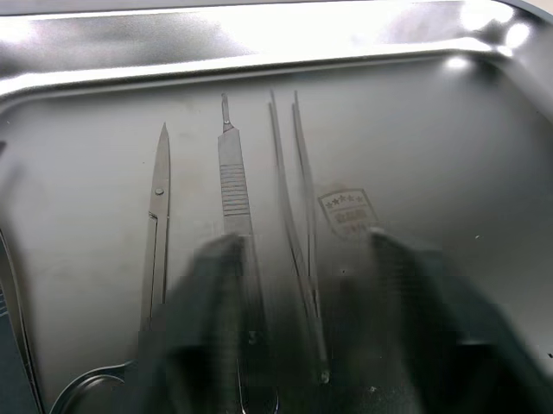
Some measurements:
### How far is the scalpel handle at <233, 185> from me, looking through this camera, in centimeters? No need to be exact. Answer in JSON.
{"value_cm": 12}

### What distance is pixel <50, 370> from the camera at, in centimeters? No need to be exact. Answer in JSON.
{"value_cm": 9}

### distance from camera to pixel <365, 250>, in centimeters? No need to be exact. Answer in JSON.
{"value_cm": 11}

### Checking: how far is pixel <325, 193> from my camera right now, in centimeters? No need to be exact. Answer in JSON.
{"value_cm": 12}

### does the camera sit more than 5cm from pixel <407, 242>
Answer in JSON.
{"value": true}

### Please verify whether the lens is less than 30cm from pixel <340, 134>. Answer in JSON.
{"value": true}

